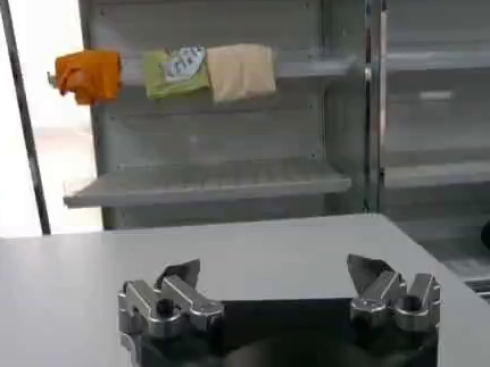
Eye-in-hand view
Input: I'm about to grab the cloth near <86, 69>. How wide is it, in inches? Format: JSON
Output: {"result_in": 7.3}
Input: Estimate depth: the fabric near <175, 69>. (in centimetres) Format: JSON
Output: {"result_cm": 110.0}
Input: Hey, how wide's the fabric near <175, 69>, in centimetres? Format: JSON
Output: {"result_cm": 17.9}
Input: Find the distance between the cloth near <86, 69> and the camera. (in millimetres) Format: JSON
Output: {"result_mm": 1078}
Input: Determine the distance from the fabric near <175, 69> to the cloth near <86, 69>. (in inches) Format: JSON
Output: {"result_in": 9.9}
